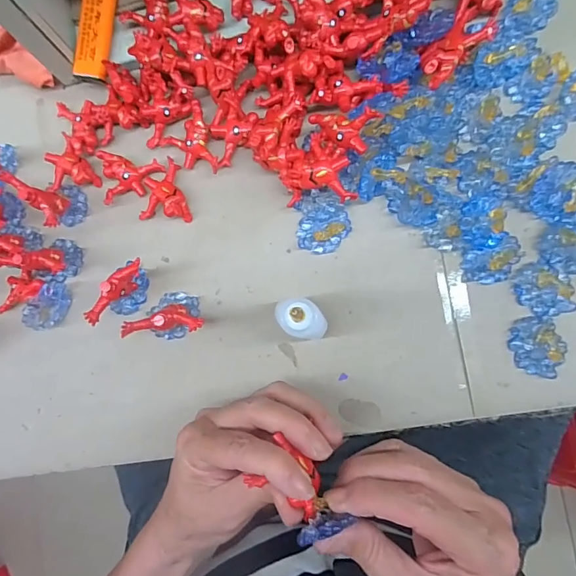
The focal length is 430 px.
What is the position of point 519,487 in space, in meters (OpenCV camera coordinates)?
(0.206, 0.179, 0.408)

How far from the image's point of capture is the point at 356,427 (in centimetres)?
29.6

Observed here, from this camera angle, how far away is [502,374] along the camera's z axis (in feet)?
0.963

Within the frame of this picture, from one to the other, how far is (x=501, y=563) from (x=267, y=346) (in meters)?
0.170

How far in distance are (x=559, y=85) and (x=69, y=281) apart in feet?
1.200

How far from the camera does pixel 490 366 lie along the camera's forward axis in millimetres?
294

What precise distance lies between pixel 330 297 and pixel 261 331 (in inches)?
2.13

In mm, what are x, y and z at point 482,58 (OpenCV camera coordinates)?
(125, -149, 290)

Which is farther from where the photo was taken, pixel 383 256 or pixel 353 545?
pixel 383 256

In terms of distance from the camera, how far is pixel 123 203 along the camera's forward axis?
0.314 meters

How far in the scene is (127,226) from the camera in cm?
31.5

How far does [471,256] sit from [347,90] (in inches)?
5.44

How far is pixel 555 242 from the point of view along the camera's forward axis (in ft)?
0.952

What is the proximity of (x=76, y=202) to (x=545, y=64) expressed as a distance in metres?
0.343

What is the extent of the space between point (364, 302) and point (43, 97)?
0.976ft

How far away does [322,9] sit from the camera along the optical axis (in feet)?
0.939

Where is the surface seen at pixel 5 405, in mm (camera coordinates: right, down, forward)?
(-216, 90, 310)

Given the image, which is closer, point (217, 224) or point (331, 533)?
point (331, 533)

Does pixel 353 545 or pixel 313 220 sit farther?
pixel 313 220

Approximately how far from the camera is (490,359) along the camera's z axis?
0.294 meters

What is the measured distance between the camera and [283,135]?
293 mm
